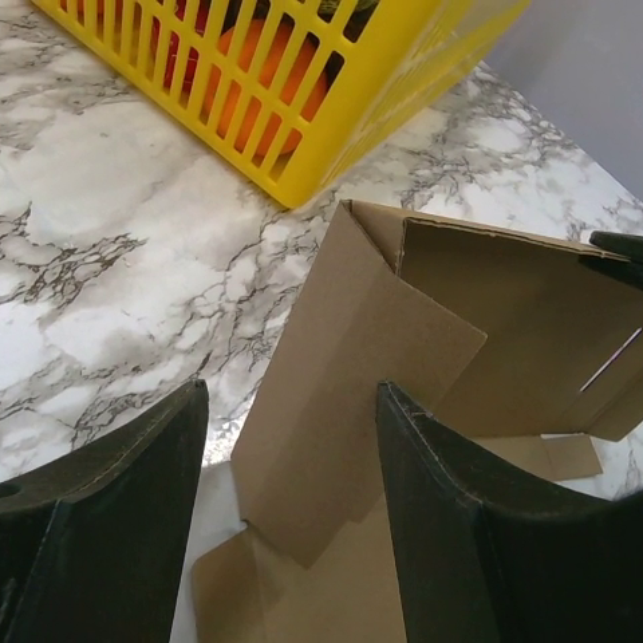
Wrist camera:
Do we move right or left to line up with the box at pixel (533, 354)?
right
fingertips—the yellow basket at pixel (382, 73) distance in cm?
17.0 centimetres
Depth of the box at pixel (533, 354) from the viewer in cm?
24.3 centimetres
